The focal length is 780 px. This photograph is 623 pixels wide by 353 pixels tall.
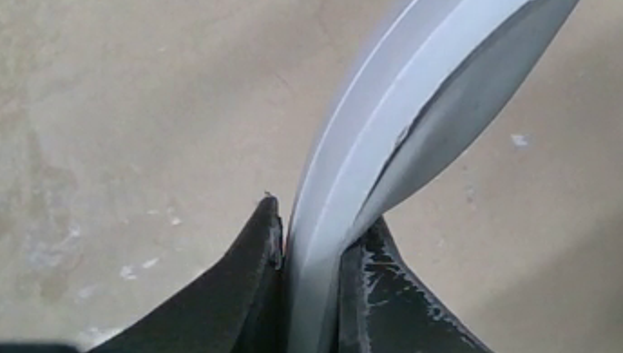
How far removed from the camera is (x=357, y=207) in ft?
0.366

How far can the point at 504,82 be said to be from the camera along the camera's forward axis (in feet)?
0.397

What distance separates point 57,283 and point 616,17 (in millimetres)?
267

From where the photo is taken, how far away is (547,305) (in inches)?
12.35

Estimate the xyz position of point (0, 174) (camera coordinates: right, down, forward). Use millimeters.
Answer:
(-139, -2, 362)

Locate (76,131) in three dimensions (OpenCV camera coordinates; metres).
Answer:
(-0.104, -0.021, 0.357)

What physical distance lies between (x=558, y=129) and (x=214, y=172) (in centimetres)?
14.8

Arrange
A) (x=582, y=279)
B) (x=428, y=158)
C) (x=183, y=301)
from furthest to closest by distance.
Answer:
1. (x=582, y=279)
2. (x=428, y=158)
3. (x=183, y=301)

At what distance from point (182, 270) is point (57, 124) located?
3.50 inches

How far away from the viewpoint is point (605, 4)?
319mm

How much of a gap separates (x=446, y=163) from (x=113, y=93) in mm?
261

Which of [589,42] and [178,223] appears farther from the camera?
[178,223]

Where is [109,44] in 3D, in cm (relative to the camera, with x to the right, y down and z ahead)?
(-9.2, -6.1, 35.9)

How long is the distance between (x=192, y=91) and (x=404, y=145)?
247mm

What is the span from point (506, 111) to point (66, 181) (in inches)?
7.69

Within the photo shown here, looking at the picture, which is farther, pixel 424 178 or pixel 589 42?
pixel 589 42

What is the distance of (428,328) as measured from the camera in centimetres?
8.8

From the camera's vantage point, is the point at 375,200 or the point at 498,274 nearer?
the point at 375,200

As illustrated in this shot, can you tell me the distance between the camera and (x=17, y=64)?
36.6 cm

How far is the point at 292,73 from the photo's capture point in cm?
34.2

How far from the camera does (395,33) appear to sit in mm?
115

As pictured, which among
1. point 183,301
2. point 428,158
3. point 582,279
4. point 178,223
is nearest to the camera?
point 183,301

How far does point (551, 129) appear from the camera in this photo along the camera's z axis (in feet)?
1.048
